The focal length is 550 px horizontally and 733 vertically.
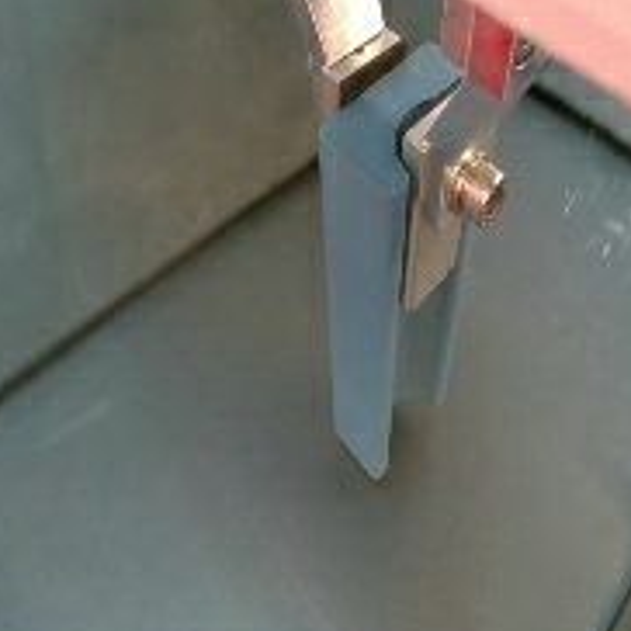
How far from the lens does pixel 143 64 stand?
0.251 metres

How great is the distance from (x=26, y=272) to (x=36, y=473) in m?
0.062

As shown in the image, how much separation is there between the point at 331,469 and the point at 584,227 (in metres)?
0.165

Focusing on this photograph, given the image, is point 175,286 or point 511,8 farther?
point 175,286

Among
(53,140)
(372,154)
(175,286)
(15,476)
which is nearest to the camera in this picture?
(372,154)

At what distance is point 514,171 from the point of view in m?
0.293

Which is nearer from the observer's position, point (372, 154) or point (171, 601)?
point (372, 154)

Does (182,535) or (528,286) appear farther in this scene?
(528,286)

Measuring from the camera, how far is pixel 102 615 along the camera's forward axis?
18.3 centimetres

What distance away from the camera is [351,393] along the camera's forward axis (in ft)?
0.529

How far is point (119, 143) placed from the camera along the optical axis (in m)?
0.246

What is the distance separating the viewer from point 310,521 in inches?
7.74

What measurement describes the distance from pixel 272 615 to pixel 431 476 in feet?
0.229

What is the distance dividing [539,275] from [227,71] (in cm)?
16.7

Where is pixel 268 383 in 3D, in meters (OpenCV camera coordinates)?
(-0.019, 0.021, 0.229)

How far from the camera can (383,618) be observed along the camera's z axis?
0.583 feet

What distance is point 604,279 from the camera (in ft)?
0.823

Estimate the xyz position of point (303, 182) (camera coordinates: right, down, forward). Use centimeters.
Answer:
(-0.6, -5.3, 29.3)

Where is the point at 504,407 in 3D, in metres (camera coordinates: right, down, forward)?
(0.078, 0.028, 0.218)

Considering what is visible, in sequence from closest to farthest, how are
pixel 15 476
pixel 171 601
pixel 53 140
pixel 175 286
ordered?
1. pixel 171 601
2. pixel 15 476
3. pixel 53 140
4. pixel 175 286

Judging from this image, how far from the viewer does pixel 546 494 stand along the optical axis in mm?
197

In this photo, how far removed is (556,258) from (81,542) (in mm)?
227

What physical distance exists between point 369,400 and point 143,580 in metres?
0.097
